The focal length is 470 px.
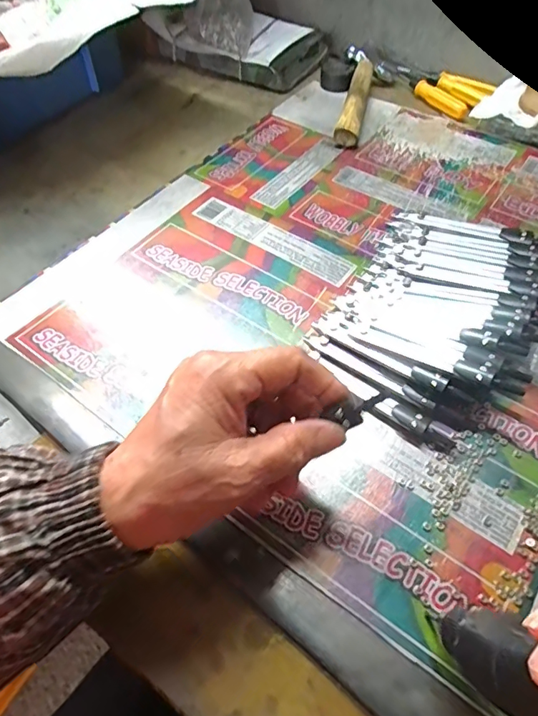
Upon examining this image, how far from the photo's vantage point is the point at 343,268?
382 millimetres

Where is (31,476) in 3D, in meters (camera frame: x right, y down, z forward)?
(-0.099, 0.050, 0.197)

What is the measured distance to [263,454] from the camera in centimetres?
20.2

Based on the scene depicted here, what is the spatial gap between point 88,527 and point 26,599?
1.31 inches

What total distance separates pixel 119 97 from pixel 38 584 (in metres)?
0.549

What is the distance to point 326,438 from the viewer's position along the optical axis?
21.9cm

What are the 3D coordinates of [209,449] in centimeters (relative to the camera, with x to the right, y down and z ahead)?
(-2.4, 3.7, 19.3)

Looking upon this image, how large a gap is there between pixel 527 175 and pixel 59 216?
1.430 ft

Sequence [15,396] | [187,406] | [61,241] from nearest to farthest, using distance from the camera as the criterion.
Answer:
1. [187,406]
2. [15,396]
3. [61,241]

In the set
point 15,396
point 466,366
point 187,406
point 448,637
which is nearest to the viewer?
point 187,406

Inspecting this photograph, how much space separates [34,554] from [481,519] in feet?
0.737

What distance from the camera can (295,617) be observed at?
234 millimetres

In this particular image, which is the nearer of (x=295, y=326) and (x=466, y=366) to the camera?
(x=466, y=366)

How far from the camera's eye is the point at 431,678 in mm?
218

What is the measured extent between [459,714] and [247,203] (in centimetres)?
38.5

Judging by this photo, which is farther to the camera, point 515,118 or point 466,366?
point 515,118

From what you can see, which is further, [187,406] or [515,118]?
[515,118]

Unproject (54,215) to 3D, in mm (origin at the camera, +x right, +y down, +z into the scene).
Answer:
(-193, -128, 425)

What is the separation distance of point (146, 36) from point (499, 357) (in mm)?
591

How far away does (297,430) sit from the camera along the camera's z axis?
0.697 ft

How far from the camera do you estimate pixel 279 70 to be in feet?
1.750

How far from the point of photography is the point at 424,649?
226mm

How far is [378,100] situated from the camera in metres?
0.529
